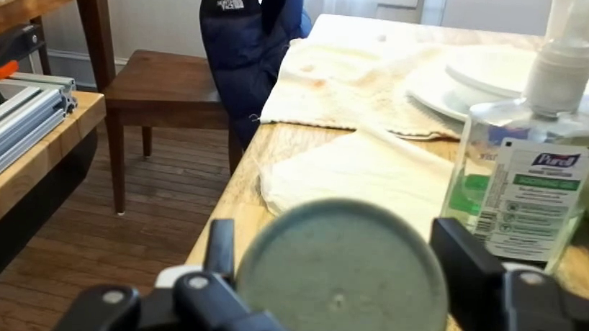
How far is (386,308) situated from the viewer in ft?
0.443

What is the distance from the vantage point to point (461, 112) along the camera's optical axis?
520 millimetres

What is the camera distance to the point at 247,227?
0.359 meters

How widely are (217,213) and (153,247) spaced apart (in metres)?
1.424

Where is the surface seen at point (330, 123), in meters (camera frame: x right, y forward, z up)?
(0.033, 0.507, 0.039)

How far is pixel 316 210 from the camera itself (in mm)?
143

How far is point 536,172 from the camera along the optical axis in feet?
0.970

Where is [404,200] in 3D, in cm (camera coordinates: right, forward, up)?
(8.1, 40.3, -2.6)

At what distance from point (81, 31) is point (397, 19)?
146.4cm

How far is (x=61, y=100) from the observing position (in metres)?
0.561

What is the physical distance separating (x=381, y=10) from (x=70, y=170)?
6.238ft

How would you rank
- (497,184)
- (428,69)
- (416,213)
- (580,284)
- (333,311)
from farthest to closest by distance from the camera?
(428,69), (416,213), (580,284), (497,184), (333,311)

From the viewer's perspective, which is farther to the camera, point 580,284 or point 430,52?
point 430,52

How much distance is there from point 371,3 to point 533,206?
2.072m

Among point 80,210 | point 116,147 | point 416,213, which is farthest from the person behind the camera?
point 80,210

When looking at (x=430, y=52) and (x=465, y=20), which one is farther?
(x=465, y=20)

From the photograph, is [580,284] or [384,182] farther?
[384,182]

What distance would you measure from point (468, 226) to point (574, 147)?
7.1 centimetres

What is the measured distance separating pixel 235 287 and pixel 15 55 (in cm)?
57.3

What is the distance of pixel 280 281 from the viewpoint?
0.137 metres

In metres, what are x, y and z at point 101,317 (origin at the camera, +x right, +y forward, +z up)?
(-0.039, 0.103, -0.031)

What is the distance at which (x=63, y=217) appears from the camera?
180.9 centimetres

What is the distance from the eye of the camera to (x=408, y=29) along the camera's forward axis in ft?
2.580
